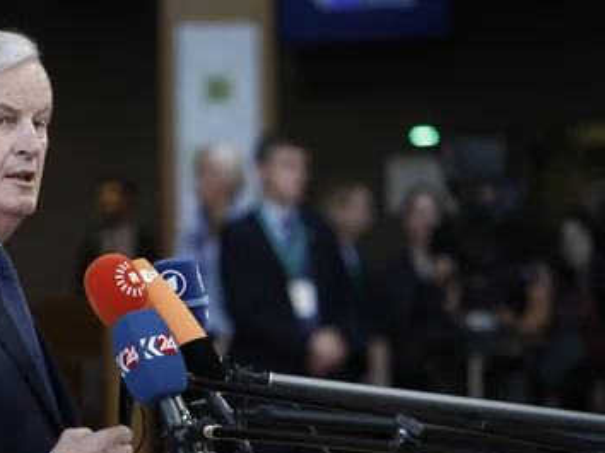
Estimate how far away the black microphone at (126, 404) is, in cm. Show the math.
Edge pixels: (123, 381), (120, 424)
Real size across the view ≈ 5.9 cm
Size in the image = sqrt((123 - 120)^2 + (424 - 381)^2) = 43 px
Focal length ≈ 2910 px
Distance from the camera = focal length * real size / size in the image = 2910 * 5.9 / 43 = 399.3 cm
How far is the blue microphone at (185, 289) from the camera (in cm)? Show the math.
Edge pixels: (152, 262), (206, 329)
Real size across the view ≈ 11.8 cm
Size in the image = sqrt((206 - 152)^2 + (329 - 262)^2) = 86 px
Distance from the camera = focal length * real size / size in the image = 2910 * 11.8 / 86 = 399.3 cm
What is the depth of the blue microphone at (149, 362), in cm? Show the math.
Edge pixels: (129, 312), (166, 398)
Real size across the view ≈ 11.4 cm
Size in the image = sqrt((166 - 129)^2 + (398 - 312)^2) = 94 px
Distance from the camera = focal length * real size / size in the image = 2910 * 11.4 / 94 = 352.9 cm
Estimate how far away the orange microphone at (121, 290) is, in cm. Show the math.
Edge pixels: (98, 256), (128, 313)
Real size across the view ≈ 8.1 cm
Size in the image = sqrt((128 - 98)^2 + (313 - 256)^2) = 64 px
Distance from the camera = focal length * real size / size in the image = 2910 * 8.1 / 64 = 368.3 cm
